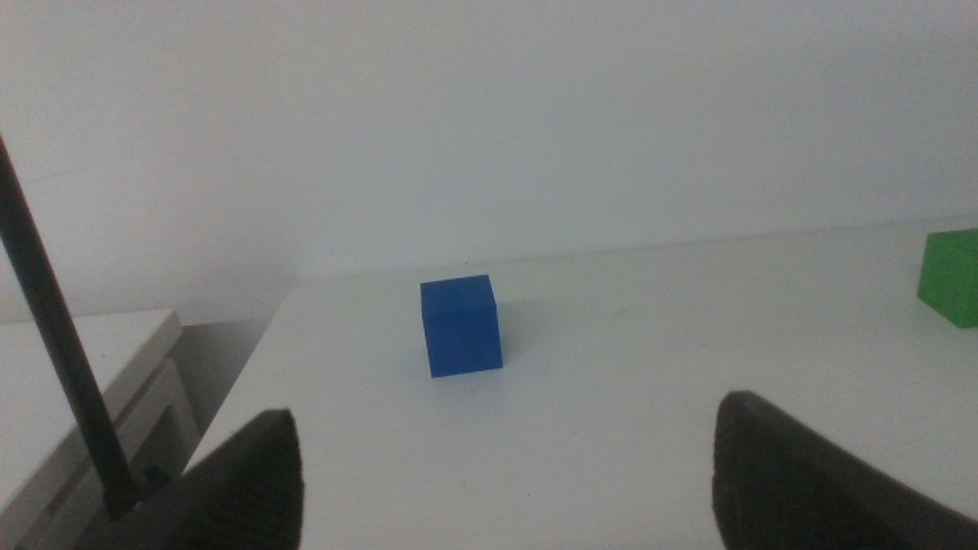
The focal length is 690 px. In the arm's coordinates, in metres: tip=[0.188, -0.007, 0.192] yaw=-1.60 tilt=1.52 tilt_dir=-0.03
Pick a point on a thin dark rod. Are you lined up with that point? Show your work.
Thin dark rod: pixel (63, 330)
Spot straight below the gripper: below the picture
Error right in the picture ≈ -0.274 m
Error up in the picture ≈ 0.281 m
Picture right, in the arm's axes = (cos(yaw), sin(yaw)) = (cos(-1.60), sin(-1.60)) = (-0.029, -1.000)
Picture up, in the arm's axes = (-sin(yaw), cos(yaw)) = (1.000, -0.029)
Move = error right × picture right + error up × picture up = -0.274 × (-0.029, -1.000) + 0.281 × (1.000, -0.029) = (0.289, 0.266) m
New position = tip + move = (0.188, -0.007) + (0.289, 0.266) = (0.477, 0.259) m
Length of the move = √(0.289² + 0.266²) = 0.393 m
Lined up (within 0.02 m)? 0.393 ≥ 0.02, so no
